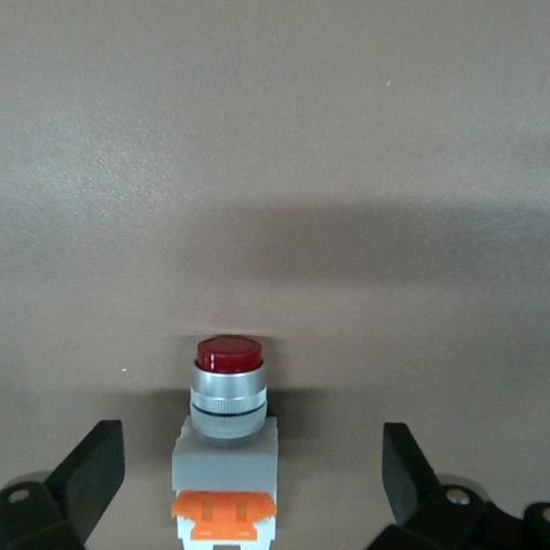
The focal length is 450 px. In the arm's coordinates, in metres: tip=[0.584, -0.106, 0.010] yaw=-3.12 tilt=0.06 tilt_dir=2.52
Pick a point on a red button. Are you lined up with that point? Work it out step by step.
Red button: pixel (228, 426)
Going straight down, the gripper lands at: (253, 447)
Gap right in the image ≈ -0.008 m
Gap up in the image ≈ 0.012 m
Image right, in the arm's axes = (cos(yaw), sin(yaw)) = (cos(-3.12), sin(-3.12)) = (-1.000, -0.022)
Image up, in the arm's axes = (-sin(yaw), cos(yaw)) = (0.022, -1.000)
Move = gap right * image right + gap up * image up = -0.008 * (-1.000, -0.022) + 0.012 * (0.022, -1.000) = (0.008, -0.012) m
New position = tip + move = (0.584, -0.106) + (0.008, -0.012) = (0.592, -0.118) m
Length of the move = sqrt(0.008^2 + (-0.012)^2) = 0.014 m
Lined up (within 0.02 m)? 0.014 < 0.02, so yes
